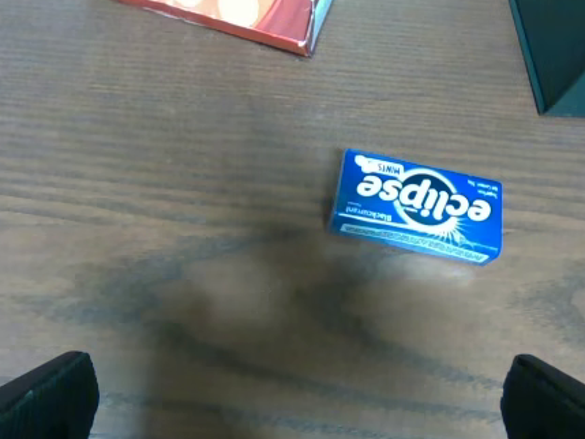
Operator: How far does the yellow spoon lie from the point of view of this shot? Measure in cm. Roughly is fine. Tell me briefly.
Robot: There isn't a yellow spoon in this view.
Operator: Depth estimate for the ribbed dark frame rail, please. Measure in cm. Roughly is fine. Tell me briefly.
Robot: I don't see the ribbed dark frame rail anywhere in the frame.
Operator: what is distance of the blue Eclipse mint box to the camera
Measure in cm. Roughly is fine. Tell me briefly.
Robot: Roughly 20 cm.
